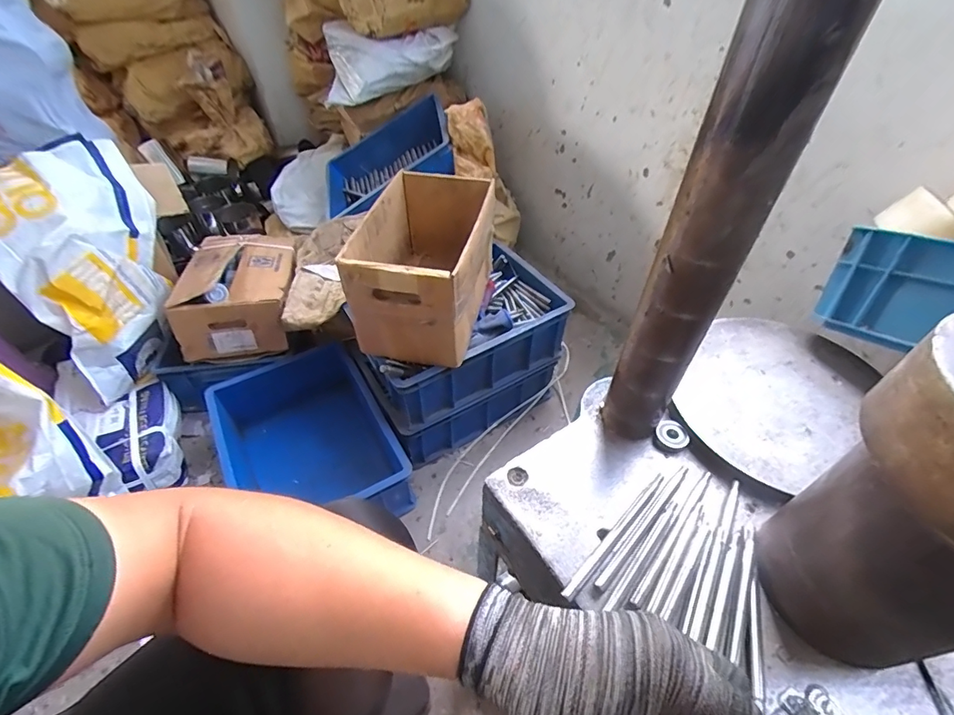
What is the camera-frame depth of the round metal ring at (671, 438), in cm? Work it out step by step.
Opposite edges: (653, 436), (689, 436)
Physical size across the view: about 4.1 cm
Size in the image = 689 - 653 = 36 px
Focal length: about 450 px
Distance from the camera = focal length * physical size / size in the image = 450 * 4.1 / 36 = 51.2 cm
